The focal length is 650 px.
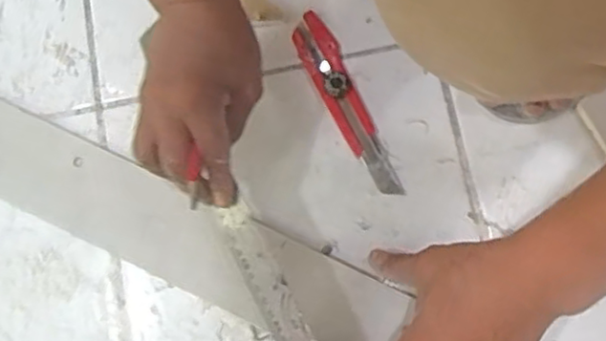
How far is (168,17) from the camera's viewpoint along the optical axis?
433 mm

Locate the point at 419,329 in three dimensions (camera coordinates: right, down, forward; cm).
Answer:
(7.6, 10.1, 42.5)

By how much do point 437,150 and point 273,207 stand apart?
14.4 cm

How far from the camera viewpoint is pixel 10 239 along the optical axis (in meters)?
0.567

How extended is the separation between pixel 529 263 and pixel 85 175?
368 millimetres

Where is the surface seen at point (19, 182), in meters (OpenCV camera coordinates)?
(-0.235, 0.008, 0.574)

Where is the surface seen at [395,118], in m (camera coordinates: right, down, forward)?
(0.080, -0.045, 0.551)

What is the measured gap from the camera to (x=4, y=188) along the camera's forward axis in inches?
22.63

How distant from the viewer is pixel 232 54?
17.55 inches

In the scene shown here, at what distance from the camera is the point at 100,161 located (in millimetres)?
570

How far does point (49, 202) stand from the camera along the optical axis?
0.569 meters

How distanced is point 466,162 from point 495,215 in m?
0.049

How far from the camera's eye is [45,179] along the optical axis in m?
0.573

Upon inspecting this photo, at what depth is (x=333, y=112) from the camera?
54.9 cm

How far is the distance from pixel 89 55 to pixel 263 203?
208 mm

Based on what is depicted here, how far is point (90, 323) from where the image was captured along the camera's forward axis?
0.548 m
